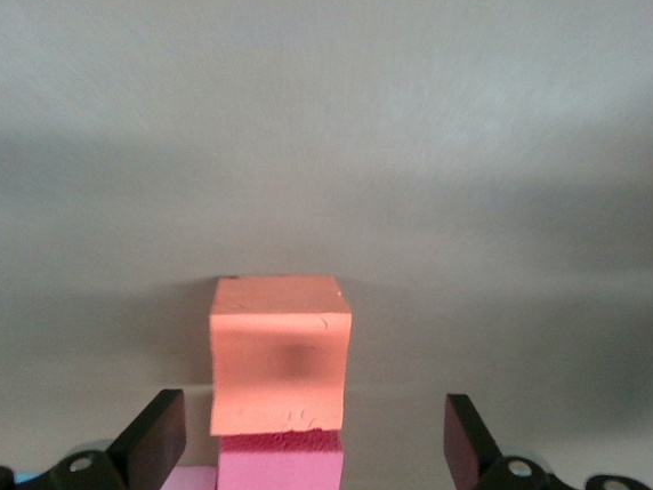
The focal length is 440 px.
depth reading for the orange block near (280, 352): 0.20 m
the pink block near (280, 479) distance from lens: 0.21 m
which nearer the spot at (82, 54) or the spot at (158, 355): The spot at (82, 54)
